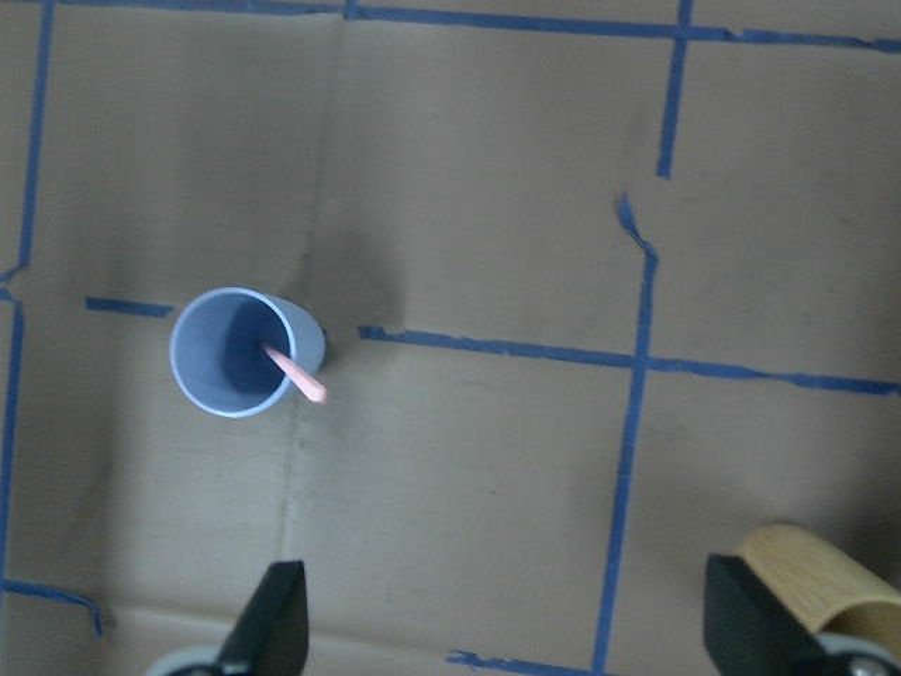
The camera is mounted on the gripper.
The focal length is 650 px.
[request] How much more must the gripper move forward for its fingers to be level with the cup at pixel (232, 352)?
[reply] 30.3 centimeters.
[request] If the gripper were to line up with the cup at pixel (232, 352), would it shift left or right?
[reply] Left.
